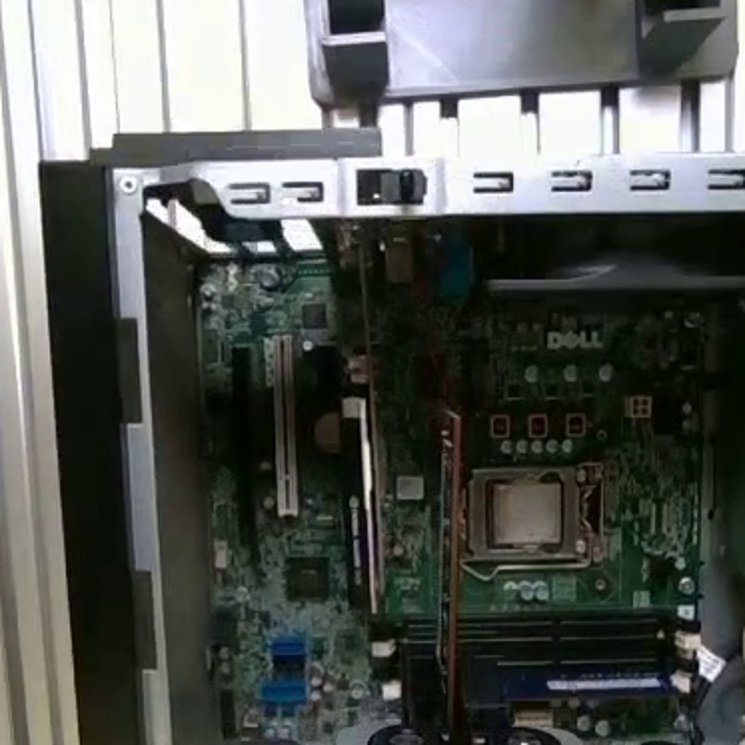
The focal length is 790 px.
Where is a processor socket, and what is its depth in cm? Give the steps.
Pixel: (526, 510)
Opposite edges: (523, 470), (523, 560)
Size in the image = 560 - 470 = 90 px
True size ≈ 4.5 cm
Depth = focal length × true size / size in the image = 790 × 4.5 / 90 = 39.5 cm
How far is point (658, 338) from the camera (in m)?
0.382
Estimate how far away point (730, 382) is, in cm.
38.0
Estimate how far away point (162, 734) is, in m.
0.250
